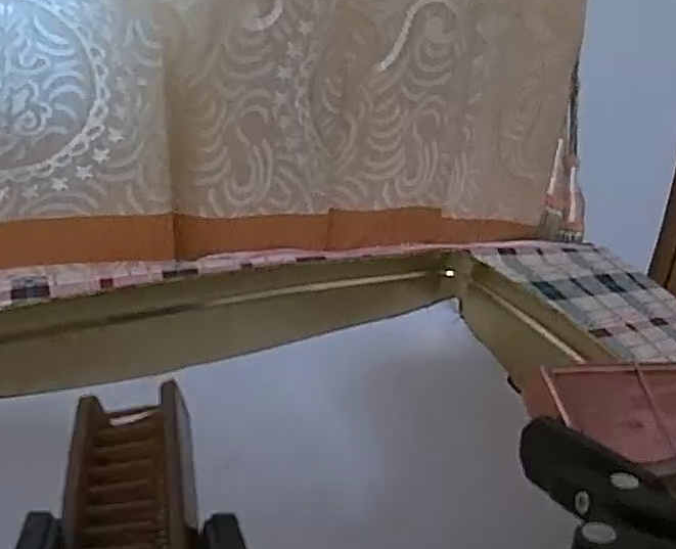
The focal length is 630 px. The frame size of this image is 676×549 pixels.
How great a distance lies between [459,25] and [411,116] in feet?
0.23

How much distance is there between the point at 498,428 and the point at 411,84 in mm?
218

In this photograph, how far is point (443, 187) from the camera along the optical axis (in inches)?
17.27

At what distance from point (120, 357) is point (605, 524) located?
187 millimetres

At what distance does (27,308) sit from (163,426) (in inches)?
4.47

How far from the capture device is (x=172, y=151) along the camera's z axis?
1.117 feet

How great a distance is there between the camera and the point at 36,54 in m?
0.27

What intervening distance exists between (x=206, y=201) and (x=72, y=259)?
0.281ft

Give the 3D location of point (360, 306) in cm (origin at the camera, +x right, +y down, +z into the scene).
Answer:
(1.1, 1.5, 29.6)

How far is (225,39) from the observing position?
0.32 metres

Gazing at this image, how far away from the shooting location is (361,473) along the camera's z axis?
221mm

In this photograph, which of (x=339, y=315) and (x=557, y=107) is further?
(x=557, y=107)

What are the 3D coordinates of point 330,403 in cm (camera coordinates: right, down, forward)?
(-0.2, 5.2, 25.2)

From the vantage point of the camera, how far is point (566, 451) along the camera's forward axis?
0.15 m

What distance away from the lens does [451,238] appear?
0.47 m

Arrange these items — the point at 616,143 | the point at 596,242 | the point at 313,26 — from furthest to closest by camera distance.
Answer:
the point at 596,242 > the point at 616,143 > the point at 313,26

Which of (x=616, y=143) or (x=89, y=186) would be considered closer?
(x=89, y=186)

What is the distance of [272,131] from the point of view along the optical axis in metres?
0.36

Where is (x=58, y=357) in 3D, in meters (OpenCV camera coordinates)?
(-0.103, 0.030, 0.215)

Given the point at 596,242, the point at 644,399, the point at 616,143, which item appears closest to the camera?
the point at 644,399

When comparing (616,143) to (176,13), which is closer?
(176,13)

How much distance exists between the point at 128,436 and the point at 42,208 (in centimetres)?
24.0

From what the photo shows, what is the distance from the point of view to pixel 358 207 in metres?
0.42
